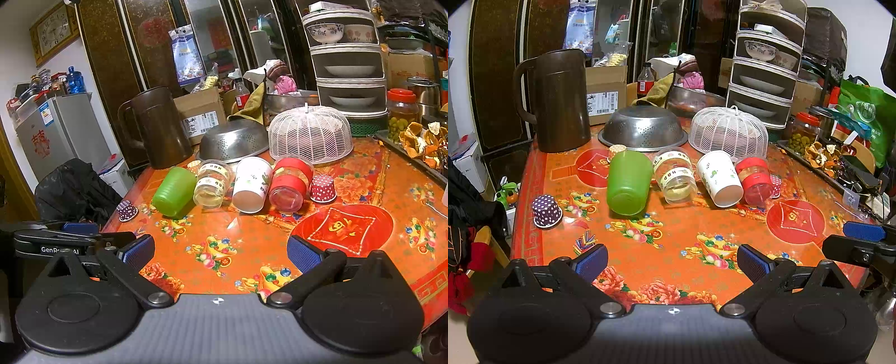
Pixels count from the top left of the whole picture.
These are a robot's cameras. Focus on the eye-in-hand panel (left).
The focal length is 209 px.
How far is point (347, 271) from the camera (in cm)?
7.6
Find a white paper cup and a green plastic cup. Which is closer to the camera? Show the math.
White paper cup: at (252, 184), depth ≈ 30.7 cm
Green plastic cup: at (173, 192), depth ≈ 36.4 cm
Compare the depths: 30.7 < 36.4
Answer: white paper cup
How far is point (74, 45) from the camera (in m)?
1.183
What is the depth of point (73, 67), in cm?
126.0
